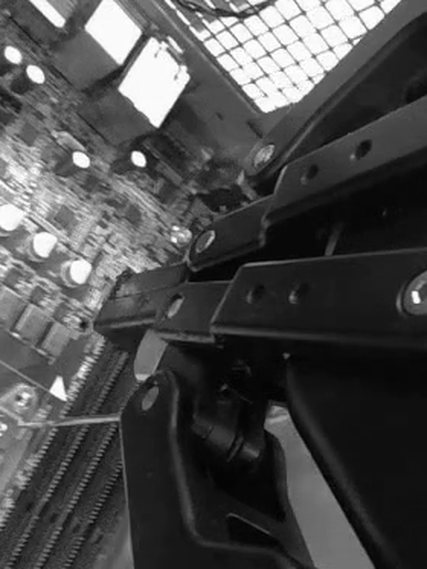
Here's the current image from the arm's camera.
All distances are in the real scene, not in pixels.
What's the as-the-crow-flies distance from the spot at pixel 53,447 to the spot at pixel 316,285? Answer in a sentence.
The spot at pixel 53,447 and the spot at pixel 316,285 are 14.6 cm apart.
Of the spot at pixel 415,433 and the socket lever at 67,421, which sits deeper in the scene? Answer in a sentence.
Comparing the socket lever at 67,421 and the spot at pixel 415,433, the more distant object is the socket lever at 67,421.
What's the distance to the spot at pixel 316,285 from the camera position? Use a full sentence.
The distance from the camera to the spot at pixel 316,285 comes out to 8.4 cm.
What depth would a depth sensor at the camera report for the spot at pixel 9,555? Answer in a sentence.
The spot at pixel 9,555 has a depth from the camera of 18.8 cm.
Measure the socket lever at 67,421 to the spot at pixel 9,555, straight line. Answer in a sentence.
Measured point to point, the socket lever at 67,421 and the spot at pixel 9,555 are 4.9 cm apart.
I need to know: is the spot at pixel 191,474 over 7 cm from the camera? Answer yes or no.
Yes
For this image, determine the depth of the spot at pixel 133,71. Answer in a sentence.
The camera is separated from the spot at pixel 133,71 by 18.9 cm.
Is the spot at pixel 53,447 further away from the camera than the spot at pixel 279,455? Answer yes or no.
Yes
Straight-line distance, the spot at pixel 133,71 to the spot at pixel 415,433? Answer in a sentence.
Measured point to point, the spot at pixel 133,71 and the spot at pixel 415,433 are 15.3 cm apart.
